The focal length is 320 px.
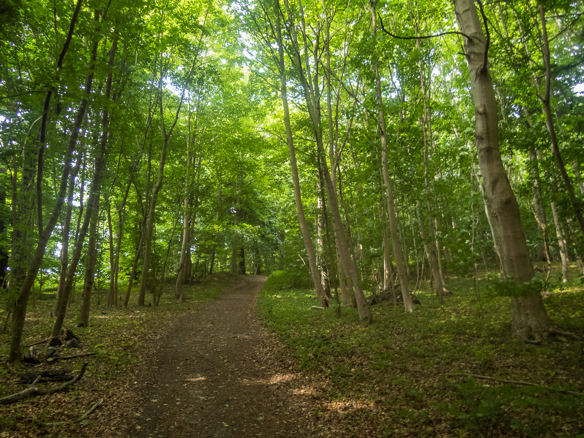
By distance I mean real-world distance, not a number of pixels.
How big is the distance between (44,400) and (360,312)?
22.4 ft

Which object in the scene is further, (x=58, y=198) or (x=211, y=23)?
(x=211, y=23)

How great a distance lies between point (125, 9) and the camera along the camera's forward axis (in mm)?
7248

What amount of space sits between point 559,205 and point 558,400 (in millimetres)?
3637

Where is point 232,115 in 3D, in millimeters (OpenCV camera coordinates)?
(-3017, -5258, 16374)

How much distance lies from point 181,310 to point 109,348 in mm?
5921

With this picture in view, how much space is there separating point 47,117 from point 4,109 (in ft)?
4.64

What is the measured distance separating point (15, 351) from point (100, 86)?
6.48 meters

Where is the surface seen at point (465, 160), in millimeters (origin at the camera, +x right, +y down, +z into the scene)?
(5488, -1848, 10207)

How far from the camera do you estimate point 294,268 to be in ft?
63.2

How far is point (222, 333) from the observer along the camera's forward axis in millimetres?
9024

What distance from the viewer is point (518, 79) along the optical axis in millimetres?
7646

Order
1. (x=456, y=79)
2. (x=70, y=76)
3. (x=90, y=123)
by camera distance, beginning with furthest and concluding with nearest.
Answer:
(x=456, y=79) → (x=90, y=123) → (x=70, y=76)

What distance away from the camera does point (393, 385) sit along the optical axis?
451 cm

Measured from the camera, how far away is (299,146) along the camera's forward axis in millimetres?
14193

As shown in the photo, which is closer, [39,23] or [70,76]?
[70,76]

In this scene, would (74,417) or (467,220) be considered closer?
(74,417)

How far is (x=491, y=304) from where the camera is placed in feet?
27.2

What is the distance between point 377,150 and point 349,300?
18.4 feet

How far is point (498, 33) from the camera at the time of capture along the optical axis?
6.97 meters

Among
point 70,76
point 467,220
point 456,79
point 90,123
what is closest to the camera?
point 70,76

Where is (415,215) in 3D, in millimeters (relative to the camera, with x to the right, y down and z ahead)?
(4769, -144, 12516)

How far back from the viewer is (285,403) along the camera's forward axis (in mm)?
4592
